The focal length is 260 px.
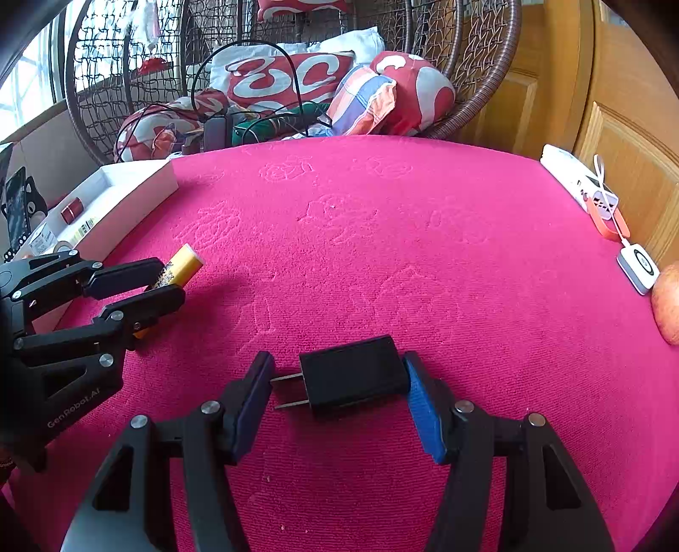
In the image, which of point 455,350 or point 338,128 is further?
point 338,128

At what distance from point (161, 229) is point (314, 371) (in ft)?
0.711

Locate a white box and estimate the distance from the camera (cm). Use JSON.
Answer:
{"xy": [139, 186], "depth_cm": 20.3}

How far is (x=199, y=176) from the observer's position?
10.96 inches

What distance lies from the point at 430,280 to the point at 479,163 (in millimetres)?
234

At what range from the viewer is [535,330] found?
0.419 ft

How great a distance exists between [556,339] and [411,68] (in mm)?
377

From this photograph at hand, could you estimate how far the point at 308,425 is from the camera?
0.106 metres

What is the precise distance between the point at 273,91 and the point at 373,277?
0.702m

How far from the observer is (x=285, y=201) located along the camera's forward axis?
22.2 cm

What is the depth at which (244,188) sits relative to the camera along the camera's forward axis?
0.243 meters

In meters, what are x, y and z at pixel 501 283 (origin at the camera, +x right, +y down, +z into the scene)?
(0.112, -0.003, 0.153)

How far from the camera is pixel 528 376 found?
0.110 metres

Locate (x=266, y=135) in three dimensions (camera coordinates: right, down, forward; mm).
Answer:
(-135, -292, 431)

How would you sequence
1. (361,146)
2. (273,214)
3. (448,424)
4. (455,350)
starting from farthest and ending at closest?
(361,146) > (273,214) > (455,350) > (448,424)

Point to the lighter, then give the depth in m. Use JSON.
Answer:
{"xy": [184, 264], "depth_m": 0.140}

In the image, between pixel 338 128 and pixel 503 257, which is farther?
pixel 338 128

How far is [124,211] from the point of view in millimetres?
196

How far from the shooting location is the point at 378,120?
0.998 ft

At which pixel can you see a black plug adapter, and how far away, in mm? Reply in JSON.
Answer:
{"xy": [352, 373], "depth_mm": 101}
